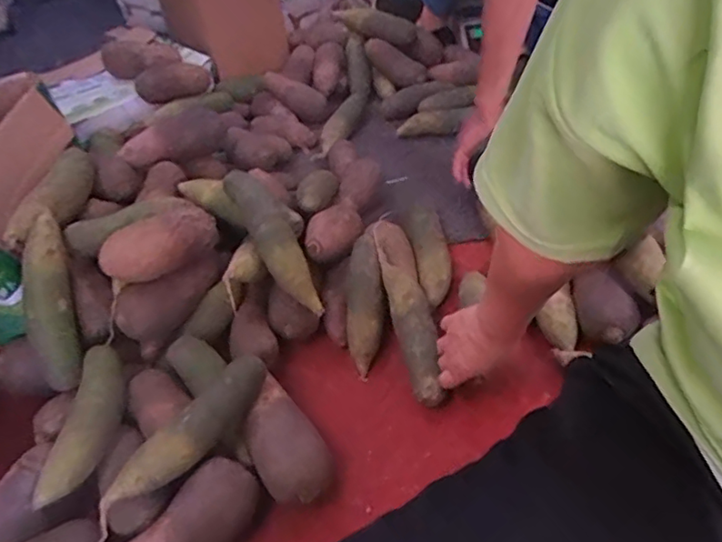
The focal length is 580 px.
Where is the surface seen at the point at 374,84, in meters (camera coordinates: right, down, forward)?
(0.030, -0.421, 1.310)

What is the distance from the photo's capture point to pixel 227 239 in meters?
0.85

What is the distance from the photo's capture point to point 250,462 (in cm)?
66.3

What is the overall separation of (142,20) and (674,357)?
2069mm

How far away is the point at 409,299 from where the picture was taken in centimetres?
77.0

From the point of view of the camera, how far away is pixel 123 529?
0.62 metres

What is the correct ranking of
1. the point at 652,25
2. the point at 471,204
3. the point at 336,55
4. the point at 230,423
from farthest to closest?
the point at 336,55
the point at 471,204
the point at 230,423
the point at 652,25

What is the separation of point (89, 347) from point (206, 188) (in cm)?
29.8

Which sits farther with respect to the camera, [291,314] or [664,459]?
[291,314]

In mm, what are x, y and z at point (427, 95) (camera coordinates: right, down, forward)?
(144, -378, 1254)

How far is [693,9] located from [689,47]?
0.044 ft

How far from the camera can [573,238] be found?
0.36 meters

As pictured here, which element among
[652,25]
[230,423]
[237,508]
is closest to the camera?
[652,25]

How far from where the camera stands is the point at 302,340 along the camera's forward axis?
2.654 ft

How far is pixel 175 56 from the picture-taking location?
4.255 feet

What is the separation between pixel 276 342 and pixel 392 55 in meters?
0.80

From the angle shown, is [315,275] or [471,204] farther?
[471,204]

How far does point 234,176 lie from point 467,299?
0.37m

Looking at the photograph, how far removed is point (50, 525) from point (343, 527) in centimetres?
30.6

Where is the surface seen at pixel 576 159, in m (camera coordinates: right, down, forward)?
(0.116, -0.060, 0.312)

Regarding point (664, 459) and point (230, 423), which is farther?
point (230, 423)

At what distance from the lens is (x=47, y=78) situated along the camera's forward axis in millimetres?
1191

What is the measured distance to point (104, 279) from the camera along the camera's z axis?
30.05 inches
